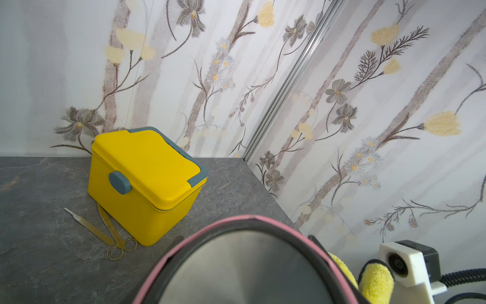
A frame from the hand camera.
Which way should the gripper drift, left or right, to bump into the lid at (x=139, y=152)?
left

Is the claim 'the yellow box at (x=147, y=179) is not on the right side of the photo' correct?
yes

